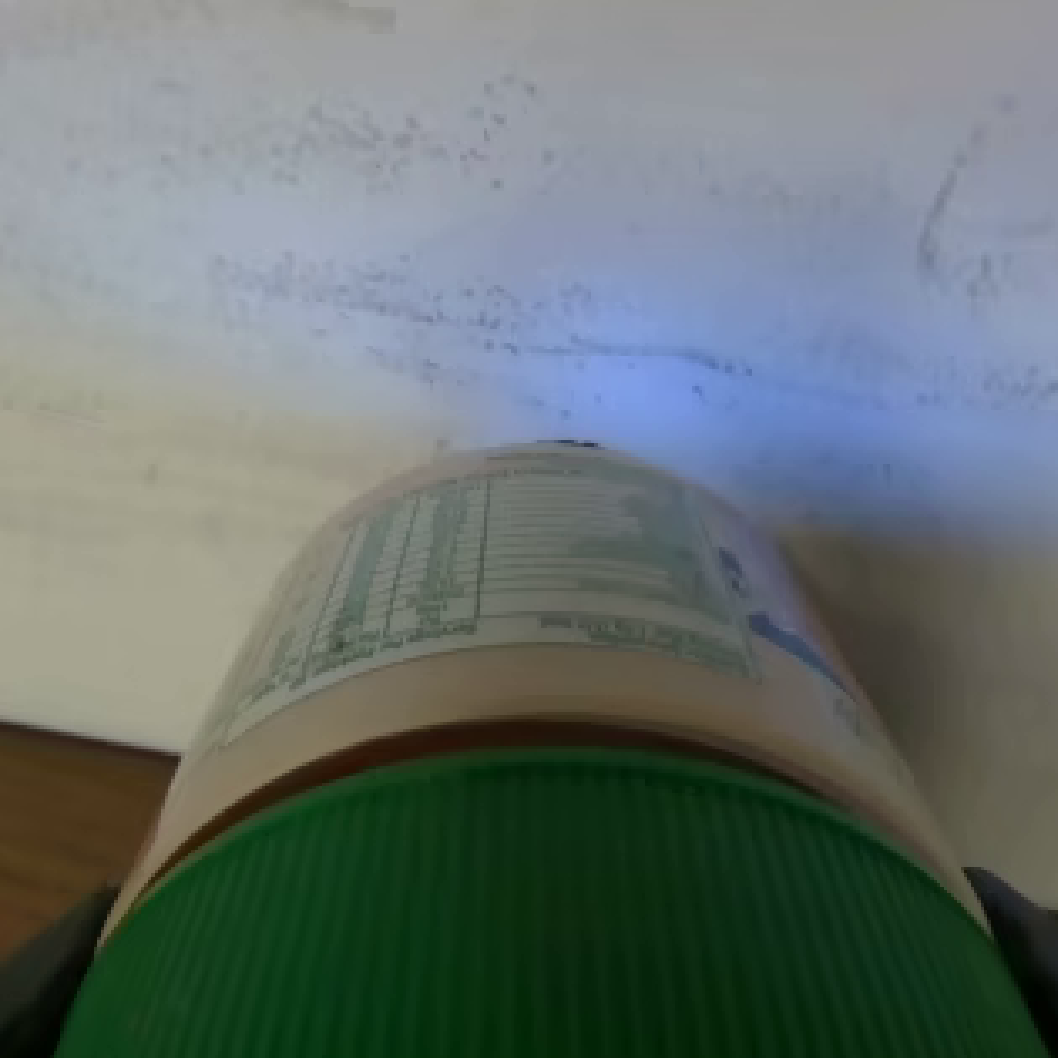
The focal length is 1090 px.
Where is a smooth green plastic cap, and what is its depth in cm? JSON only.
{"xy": [532, 965], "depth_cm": 5.0}
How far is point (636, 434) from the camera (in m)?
0.156
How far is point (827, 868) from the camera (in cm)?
6.1
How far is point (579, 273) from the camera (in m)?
0.136
